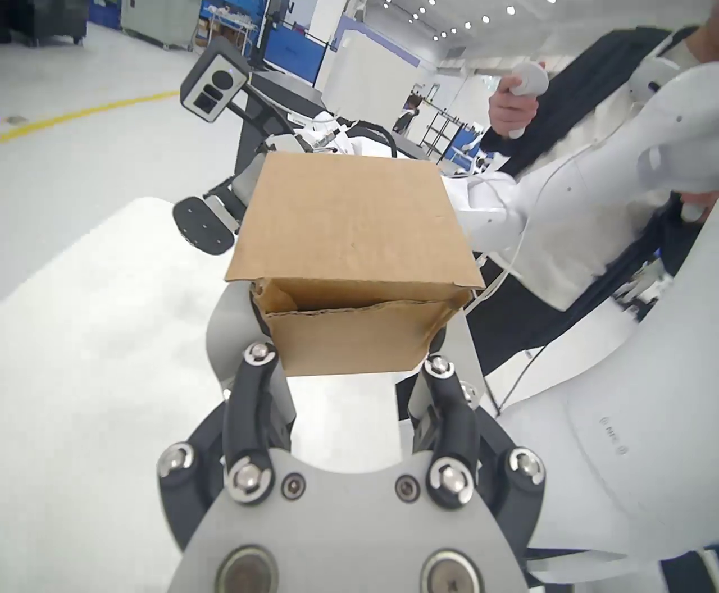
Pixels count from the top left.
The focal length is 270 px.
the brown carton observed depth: 95 mm
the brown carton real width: 85 mm
